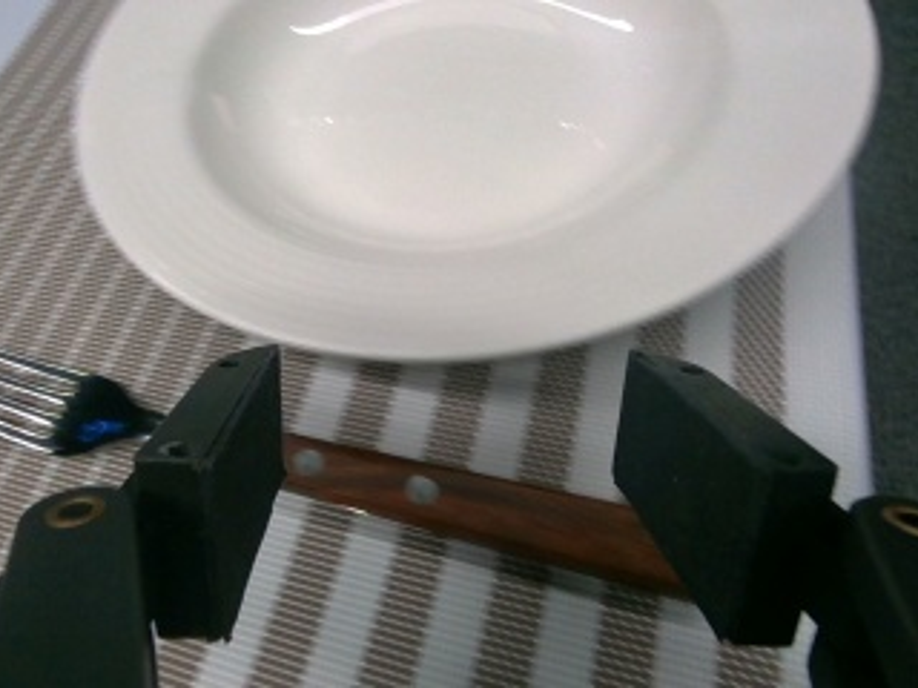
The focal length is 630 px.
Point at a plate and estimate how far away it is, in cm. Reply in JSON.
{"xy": [471, 159], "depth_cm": 18.7}
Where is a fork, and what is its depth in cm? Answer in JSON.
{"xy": [471, 503], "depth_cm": 13.5}
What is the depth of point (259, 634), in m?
0.136
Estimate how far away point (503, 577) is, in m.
0.136
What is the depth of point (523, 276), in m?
0.138
